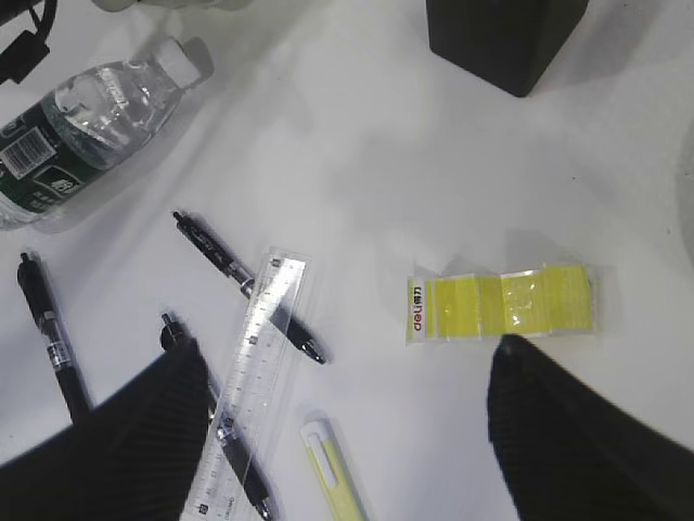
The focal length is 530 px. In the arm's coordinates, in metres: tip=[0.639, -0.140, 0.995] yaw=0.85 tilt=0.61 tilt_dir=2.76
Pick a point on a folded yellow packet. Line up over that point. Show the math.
Folded yellow packet: at (502, 303)
Spot straight below the gripper: (412, 328)
Gap right in the image ≈ 0.052 m
Gap up in the image ≈ 0.015 m
Image right, in the arm's axes = (cos(yaw), sin(yaw)) = (cos(0.85), sin(0.85)) = (0.660, 0.751)
Image up, in the arm's axes = (-sin(yaw), cos(yaw)) = (-0.751, 0.660)
Move = gap right × image right + gap up × image up = 0.052 × (0.660, 0.751) + 0.015 × (-0.751, 0.660) = (0.023, 0.049) m
Goal = tip + move = (0.639, -0.140) + (0.023, 0.049) = (0.662, -0.091) m
Length of the move = √(0.023² + 0.049²) = 0.054 m
Lined up to begin with (within 0.02 m)? 0.054 ≥ 0.02, so no
